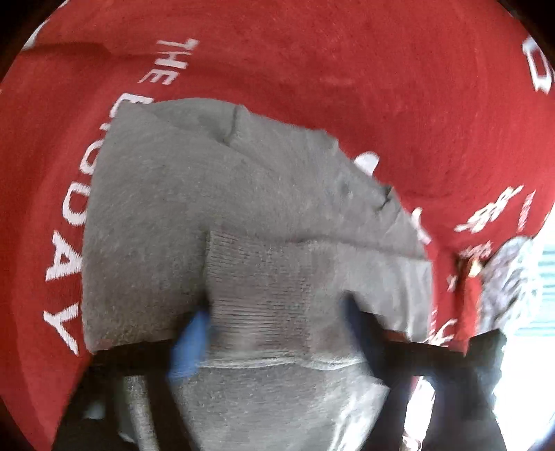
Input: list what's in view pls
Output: A folded grey garment, red fabric with white lettering, dark blurry gripper parts at the bottom, and something pale at the right edge.
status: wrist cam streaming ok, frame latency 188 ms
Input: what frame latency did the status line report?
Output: The reported frame latency is 188 ms.
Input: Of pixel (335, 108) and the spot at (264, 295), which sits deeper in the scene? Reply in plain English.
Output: Pixel (335, 108).
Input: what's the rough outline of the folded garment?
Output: roughly rectangular, uneven edges
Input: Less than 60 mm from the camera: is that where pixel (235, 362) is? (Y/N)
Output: N
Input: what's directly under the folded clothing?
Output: red fabric with white lettering
